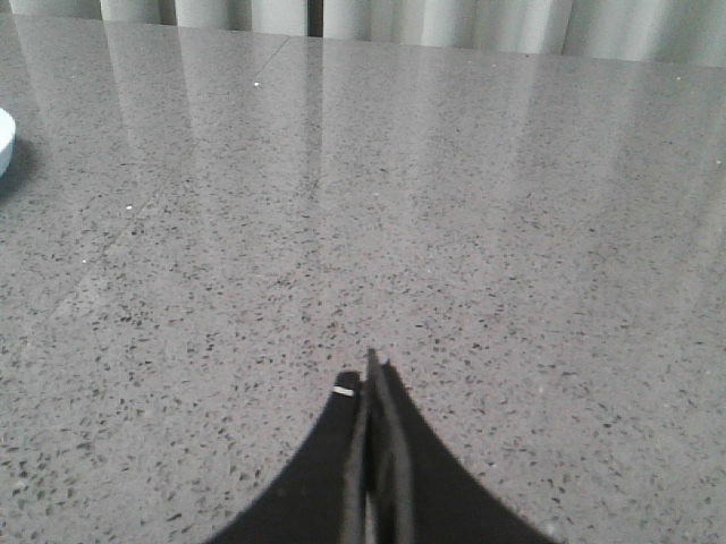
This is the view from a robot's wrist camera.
So how far away from us is the spot at pixel [74, 155] in this picture? around 33.8 centimetres
Distance of the spot at pixel [123, 112] relative to the spot at pixel [321, 379]? around 29.8 centimetres
What is the depth value of the spot at pixel [369, 272]? around 25.4 centimetres
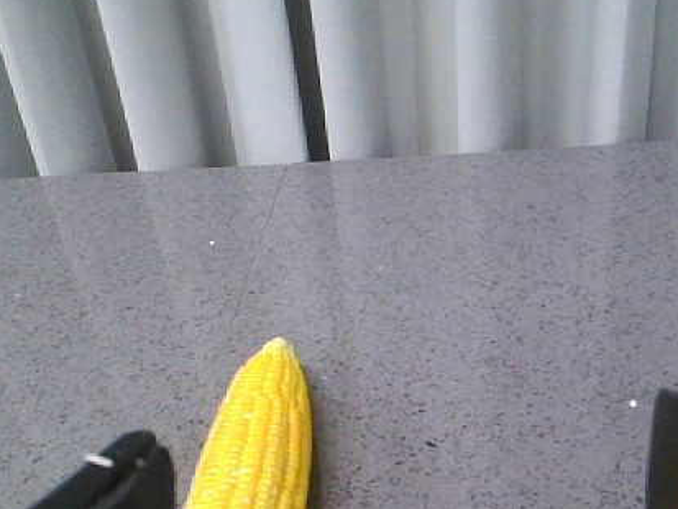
So how far away from us is the spot at pixel [258, 192] in this picture? around 66.2 centimetres
Distance of the spot at pixel [558, 421] relative to the spot at pixel [68, 179]? around 49.5 centimetres
What is the depth value of the spot at pixel [276, 38]? around 68.5 centimetres
